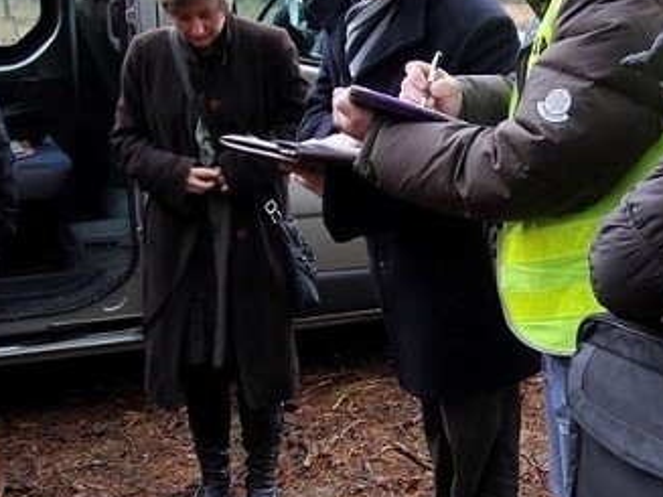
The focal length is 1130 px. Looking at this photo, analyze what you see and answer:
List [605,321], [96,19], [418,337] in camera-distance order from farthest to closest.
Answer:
[96,19]
[418,337]
[605,321]

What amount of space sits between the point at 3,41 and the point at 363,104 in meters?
4.28

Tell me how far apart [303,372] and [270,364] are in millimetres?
1710

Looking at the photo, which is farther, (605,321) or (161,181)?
(161,181)

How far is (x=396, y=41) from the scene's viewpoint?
2.66m

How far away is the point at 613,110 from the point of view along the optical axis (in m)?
1.95

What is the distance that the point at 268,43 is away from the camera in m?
3.62

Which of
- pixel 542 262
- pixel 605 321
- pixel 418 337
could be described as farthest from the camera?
pixel 418 337

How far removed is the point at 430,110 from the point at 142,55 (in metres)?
1.63

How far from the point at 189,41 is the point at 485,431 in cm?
156

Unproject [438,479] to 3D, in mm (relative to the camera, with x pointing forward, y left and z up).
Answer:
(3210, -303, -650)

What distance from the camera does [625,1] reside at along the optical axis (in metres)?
1.96

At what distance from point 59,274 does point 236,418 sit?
1.04m

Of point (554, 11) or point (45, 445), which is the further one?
point (45, 445)

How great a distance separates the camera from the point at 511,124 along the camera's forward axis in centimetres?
204

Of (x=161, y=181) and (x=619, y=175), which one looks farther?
(x=161, y=181)

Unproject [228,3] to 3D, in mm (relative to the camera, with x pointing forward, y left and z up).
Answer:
(3501, 322, 764)

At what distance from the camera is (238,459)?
4.37 metres

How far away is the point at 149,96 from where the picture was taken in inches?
143

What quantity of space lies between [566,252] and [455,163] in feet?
0.92

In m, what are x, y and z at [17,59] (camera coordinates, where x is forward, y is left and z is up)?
(6.03, 1.67, 1.00)

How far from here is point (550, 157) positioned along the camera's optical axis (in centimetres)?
198

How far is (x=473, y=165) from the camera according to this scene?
6.80 ft
